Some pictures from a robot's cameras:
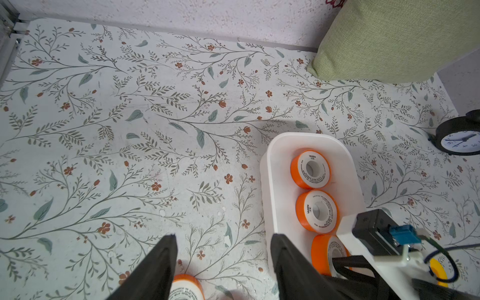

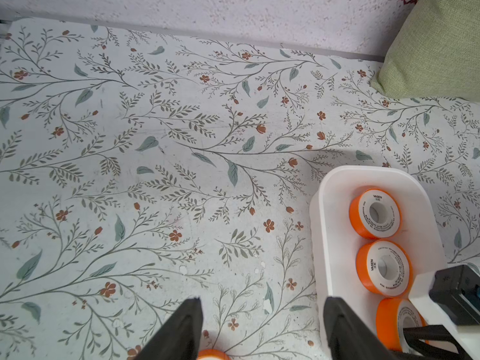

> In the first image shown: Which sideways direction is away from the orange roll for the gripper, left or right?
Left
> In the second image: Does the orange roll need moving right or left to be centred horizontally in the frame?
Left
